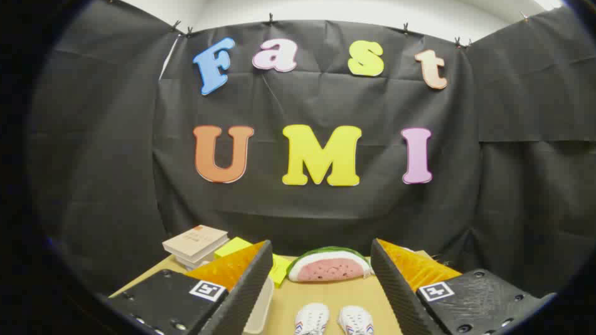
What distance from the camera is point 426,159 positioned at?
31.63 inches

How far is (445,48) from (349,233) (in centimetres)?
132.5

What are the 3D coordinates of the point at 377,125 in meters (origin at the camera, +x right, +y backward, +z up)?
(0.351, -0.829, 0.214)

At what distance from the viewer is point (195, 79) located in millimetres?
915

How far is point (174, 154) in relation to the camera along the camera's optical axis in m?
0.927

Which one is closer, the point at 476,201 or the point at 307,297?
the point at 307,297

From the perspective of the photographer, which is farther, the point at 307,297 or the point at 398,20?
the point at 398,20

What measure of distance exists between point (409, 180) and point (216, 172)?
0.906m

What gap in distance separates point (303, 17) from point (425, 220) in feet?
4.668

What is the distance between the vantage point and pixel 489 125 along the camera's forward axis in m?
0.678

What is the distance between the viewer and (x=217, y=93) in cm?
90.7

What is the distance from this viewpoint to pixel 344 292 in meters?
0.516

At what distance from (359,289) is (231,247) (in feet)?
1.558

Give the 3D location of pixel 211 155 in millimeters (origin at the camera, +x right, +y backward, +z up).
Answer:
(-426, -920, 61)

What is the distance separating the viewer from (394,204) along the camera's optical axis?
0.830m

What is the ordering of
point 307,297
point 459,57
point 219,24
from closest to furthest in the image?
point 307,297 → point 459,57 → point 219,24

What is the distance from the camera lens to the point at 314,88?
851 mm
